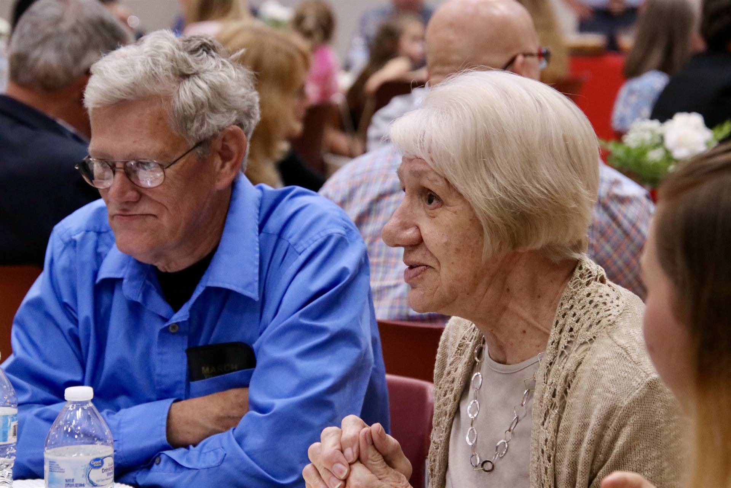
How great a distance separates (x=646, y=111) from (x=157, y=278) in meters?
8.04

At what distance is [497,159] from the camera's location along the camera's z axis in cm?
320

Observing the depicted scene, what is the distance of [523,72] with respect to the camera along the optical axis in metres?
5.95

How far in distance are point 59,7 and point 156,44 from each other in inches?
91.9

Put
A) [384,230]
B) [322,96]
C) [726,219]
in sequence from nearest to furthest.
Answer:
[726,219] → [384,230] → [322,96]

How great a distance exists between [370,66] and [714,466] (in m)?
13.9

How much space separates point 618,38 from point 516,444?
51.5 ft

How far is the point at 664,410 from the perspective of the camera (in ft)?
9.34

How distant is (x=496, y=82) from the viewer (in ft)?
11.0

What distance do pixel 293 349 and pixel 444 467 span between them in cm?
43

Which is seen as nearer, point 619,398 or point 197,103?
point 619,398

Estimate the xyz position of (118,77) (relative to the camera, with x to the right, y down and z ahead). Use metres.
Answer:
(-0.59, -0.40, 4.00)

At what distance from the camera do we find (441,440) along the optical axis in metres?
3.66

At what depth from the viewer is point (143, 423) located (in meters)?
3.83

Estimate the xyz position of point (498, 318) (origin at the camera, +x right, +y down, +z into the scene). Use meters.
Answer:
(0.27, 0.15, 3.45)

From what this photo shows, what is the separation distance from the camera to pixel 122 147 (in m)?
4.01

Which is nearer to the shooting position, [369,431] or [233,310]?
[369,431]

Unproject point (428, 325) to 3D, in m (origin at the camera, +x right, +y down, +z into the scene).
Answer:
(0.17, 0.22, 4.61)

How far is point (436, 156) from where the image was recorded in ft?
10.7

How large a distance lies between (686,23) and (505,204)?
30.3 feet

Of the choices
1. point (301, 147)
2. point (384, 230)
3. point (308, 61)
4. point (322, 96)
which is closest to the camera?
point (384, 230)

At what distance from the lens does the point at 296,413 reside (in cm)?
366

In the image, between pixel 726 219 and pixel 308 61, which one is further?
pixel 308 61
